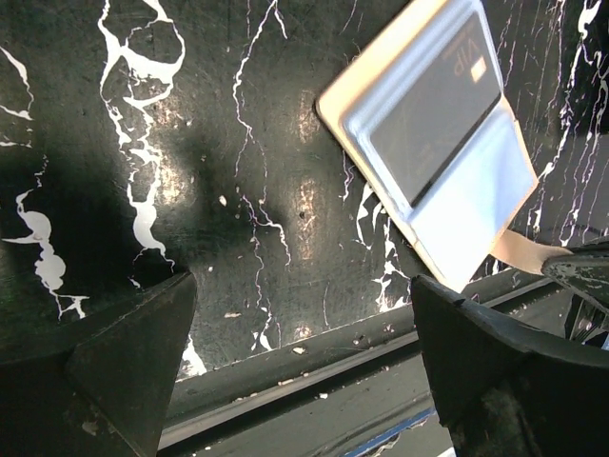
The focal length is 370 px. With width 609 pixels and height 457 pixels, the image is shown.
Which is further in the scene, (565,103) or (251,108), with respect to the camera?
(565,103)

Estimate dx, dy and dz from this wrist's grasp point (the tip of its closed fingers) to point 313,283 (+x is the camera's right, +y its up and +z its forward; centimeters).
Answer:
(0.6, -0.7, 4.0)

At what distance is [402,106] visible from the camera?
6.76 inches

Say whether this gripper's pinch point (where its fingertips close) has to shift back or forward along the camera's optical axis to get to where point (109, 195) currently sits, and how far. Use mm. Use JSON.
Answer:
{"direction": "back", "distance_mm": 20}

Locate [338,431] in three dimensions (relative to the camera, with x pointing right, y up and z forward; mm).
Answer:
(21, -128, 236)

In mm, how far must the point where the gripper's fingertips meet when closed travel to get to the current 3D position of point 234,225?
37

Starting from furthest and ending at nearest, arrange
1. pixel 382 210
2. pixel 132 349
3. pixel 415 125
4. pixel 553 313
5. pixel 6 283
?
pixel 553 313 → pixel 382 210 → pixel 415 125 → pixel 6 283 → pixel 132 349

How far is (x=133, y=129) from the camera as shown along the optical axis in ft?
0.415

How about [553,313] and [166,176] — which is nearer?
[166,176]

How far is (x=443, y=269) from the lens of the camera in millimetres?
230

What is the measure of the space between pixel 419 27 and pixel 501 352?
0.500ft

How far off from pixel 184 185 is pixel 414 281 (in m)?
0.097

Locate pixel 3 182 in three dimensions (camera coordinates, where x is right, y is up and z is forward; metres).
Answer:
(-0.093, 0.015, 0.112)

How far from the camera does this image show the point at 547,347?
0.075 meters

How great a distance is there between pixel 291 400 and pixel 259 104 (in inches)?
6.36

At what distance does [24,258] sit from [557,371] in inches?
5.84

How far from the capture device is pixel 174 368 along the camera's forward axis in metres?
0.126

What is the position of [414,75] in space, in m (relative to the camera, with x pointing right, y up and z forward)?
(0.050, 0.072, 0.171)

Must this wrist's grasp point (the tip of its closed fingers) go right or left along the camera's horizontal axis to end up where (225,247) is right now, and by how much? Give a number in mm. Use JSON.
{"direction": "left", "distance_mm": 32}

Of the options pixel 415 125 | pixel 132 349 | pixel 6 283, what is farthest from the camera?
pixel 415 125

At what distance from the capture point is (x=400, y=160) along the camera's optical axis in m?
0.181

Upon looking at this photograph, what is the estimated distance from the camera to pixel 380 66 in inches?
6.56

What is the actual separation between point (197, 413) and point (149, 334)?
0.336 feet

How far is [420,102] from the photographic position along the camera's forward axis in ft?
0.580

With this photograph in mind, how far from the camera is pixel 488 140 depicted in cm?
21.2

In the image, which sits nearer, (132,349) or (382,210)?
(132,349)

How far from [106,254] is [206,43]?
8.4 centimetres
